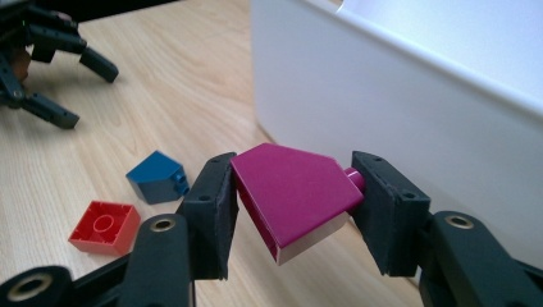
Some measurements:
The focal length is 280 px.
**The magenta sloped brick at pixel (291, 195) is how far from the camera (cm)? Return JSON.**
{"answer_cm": 8.4}

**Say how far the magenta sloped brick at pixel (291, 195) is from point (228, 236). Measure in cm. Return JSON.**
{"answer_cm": 2.3}

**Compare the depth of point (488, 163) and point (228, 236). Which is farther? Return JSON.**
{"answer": "point (488, 163)"}

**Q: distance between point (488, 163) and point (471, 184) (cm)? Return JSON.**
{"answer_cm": 1.4}

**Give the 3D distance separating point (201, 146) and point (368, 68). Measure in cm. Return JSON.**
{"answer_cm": 18.3}

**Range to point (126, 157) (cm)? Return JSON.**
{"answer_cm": 25.7}

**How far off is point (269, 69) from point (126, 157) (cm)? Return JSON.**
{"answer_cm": 15.7}

